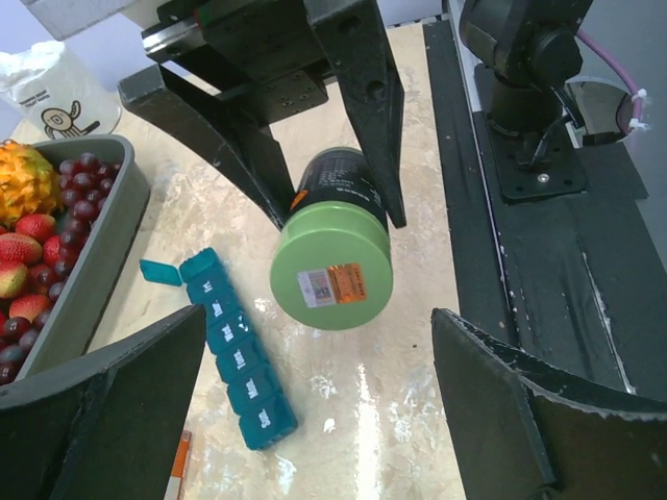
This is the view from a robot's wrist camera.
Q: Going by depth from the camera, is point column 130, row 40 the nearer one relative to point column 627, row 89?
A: No
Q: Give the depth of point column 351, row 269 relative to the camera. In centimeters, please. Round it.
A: 16
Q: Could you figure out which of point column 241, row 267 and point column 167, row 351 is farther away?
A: point column 241, row 267
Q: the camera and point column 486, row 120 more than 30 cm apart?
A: Yes
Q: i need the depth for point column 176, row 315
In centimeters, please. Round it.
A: 13
